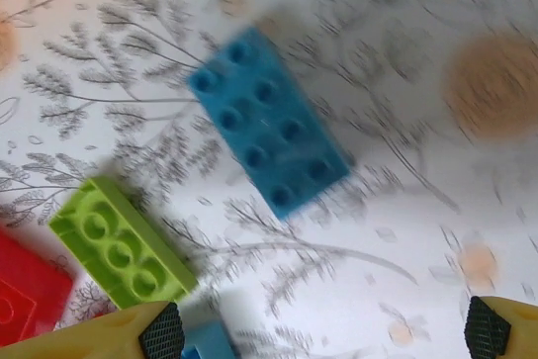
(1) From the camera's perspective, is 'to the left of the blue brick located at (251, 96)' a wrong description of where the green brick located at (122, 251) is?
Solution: no
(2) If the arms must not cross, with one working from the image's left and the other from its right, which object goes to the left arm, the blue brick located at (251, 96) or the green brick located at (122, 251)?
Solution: the green brick
